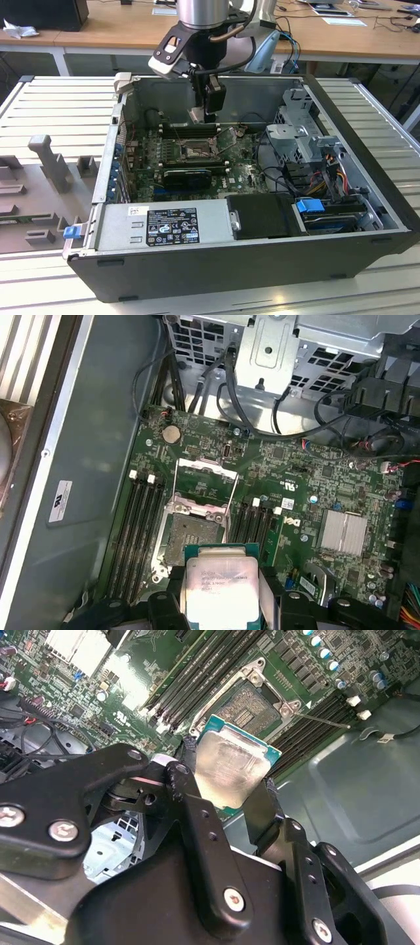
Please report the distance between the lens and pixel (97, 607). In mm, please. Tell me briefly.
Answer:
Depth: 103 millimetres.
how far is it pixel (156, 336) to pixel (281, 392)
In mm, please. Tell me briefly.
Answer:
Around 167 millimetres.
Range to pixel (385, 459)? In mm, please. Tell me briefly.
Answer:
292 millimetres, roughly.
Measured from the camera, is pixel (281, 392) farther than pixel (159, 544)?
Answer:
No.
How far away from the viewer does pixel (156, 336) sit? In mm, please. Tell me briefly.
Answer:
Pixel (156, 336) sits about 293 millimetres away.
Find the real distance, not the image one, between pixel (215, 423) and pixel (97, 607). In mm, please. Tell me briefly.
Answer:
Around 232 millimetres.
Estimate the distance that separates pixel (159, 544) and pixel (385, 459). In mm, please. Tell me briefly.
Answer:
Somewhere around 271 millimetres.
